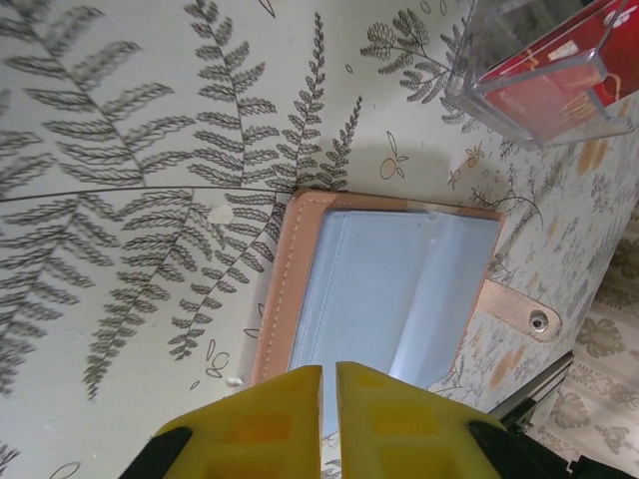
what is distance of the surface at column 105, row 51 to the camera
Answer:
7.3 centimetres
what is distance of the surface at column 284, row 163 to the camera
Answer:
11.0 centimetres
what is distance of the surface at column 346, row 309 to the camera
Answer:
13.7 centimetres
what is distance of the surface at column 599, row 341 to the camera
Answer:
63.5 centimetres
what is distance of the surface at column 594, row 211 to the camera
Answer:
39.7 centimetres
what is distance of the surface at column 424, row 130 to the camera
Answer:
15.1 centimetres
